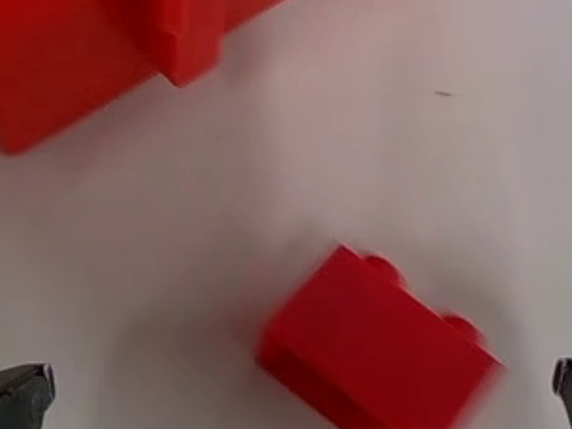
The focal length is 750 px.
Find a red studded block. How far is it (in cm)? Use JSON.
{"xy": [390, 367], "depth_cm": 10.4}
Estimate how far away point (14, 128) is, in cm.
11.9
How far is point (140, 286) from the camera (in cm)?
12.0
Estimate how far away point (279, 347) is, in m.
0.11
